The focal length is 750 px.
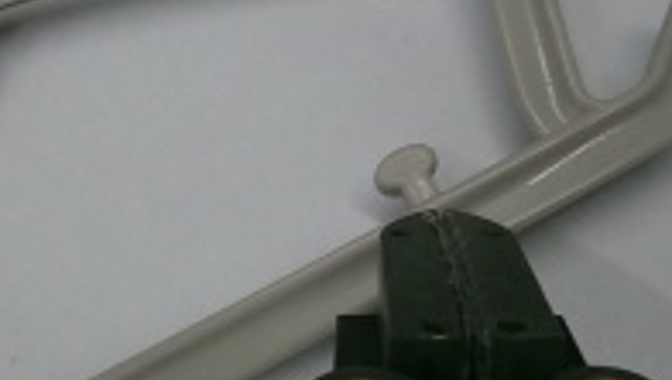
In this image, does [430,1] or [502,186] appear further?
[430,1]

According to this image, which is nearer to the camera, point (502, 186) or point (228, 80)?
point (502, 186)

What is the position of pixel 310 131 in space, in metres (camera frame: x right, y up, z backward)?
(-0.004, 0.010, -0.130)

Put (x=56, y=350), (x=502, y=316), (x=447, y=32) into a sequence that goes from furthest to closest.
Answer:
(x=447, y=32) > (x=56, y=350) > (x=502, y=316)

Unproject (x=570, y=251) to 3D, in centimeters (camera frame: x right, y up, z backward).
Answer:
(3.3, -0.9, -10.4)

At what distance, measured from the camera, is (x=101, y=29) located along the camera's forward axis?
14.8cm

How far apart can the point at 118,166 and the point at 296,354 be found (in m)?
0.054

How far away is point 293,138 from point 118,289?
0.124 feet

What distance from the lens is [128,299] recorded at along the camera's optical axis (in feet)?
0.389

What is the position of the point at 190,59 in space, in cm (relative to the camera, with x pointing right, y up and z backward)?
(-2.7, 2.4, -14.1)

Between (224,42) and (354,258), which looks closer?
(354,258)

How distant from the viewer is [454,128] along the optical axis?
0.126 metres

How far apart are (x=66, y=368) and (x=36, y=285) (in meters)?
0.016

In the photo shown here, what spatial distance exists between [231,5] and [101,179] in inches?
1.67

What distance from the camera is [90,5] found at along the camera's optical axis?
15.2 cm

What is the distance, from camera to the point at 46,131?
0.452 ft

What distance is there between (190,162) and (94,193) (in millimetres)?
17

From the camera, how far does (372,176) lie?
0.405ft

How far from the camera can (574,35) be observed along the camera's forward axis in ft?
0.431

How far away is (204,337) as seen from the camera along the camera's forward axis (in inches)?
3.82

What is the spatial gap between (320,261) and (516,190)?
1.10 inches

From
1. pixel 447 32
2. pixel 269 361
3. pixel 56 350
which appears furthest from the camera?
pixel 447 32

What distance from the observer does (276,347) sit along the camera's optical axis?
95 mm
